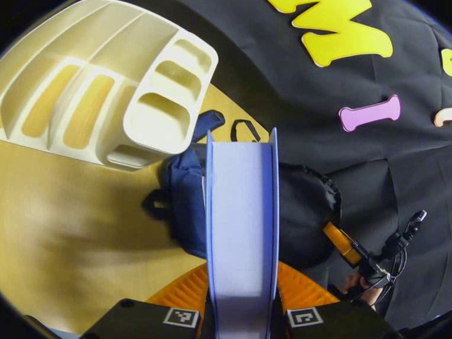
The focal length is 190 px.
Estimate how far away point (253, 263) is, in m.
0.10
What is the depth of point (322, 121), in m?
0.65
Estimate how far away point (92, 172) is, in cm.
21.1
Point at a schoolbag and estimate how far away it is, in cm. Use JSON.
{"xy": [305, 217], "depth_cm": 35.8}
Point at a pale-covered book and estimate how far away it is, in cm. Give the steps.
Location: (241, 228)
Edges: (206, 244), (278, 242)
Size in the image = √((278 − 206)² + (244 − 242)²) = 72 px
True size ≈ 4.0 cm
Distance = focal length × true size ÷ size in the image = 190 × 4.0 ÷ 72 = 10.6 cm
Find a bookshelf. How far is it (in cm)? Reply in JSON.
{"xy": [104, 86], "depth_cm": 21.1}
